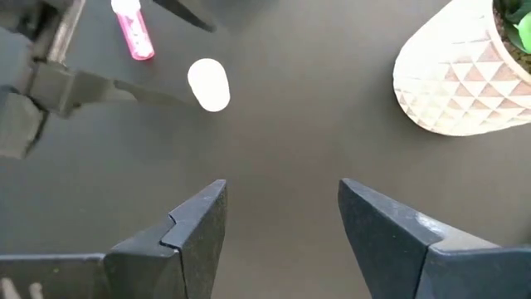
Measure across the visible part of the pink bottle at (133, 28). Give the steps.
True size: about 2.4 cm
Edge pixels: (123, 31), (145, 25)
Size in the image = sqrt((145 - 123)^2 + (31 - 25)^2) = 23 px
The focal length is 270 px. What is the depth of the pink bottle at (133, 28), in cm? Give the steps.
Distance = focal length * true size / size in the image = 270 * 2.4 / 23 = 28.2 cm
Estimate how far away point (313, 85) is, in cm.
30.2
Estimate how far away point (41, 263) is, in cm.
3.4
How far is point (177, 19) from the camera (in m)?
0.303
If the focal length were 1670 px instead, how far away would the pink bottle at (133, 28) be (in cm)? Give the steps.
Distance = focal length * true size / size in the image = 1670 * 2.4 / 23 = 174.3 cm
